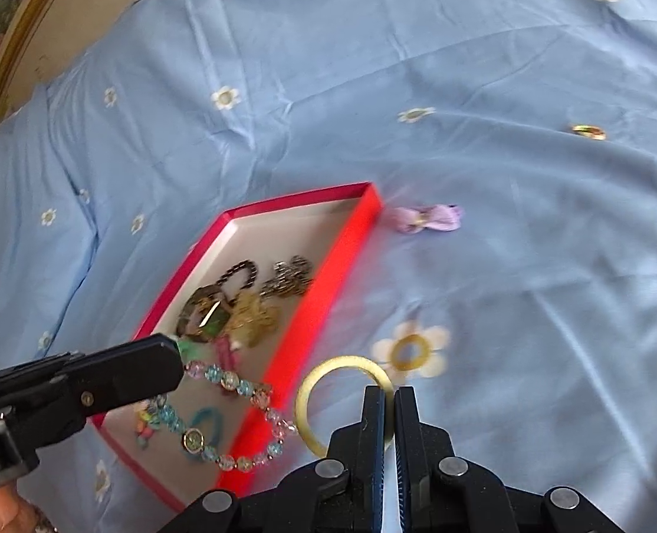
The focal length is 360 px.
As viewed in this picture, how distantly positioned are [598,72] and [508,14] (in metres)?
0.147

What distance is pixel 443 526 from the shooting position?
0.192 ft

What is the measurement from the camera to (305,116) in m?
0.513

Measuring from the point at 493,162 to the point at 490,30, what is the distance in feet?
0.835

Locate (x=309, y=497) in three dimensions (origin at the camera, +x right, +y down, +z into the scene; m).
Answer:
(-0.006, 0.049, 0.066)

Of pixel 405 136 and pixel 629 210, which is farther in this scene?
pixel 405 136

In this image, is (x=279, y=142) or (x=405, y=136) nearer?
(x=405, y=136)

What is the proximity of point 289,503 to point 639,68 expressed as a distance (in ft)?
1.632

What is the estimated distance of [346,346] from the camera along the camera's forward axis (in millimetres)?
225

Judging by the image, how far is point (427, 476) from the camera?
0.072 meters

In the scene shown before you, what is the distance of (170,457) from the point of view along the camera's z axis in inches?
9.14

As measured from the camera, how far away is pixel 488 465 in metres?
0.129

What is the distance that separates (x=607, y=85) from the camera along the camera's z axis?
0.897 feet

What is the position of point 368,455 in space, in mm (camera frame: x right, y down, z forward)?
(9, 46, 80)

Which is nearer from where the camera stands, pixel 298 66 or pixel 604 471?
pixel 604 471

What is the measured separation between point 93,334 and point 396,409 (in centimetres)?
57.6

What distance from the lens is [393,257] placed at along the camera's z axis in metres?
0.261

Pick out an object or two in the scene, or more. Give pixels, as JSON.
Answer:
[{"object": "yellow bangle", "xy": [318, 388]}, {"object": "beaded bracelet", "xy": [236, 394]}]
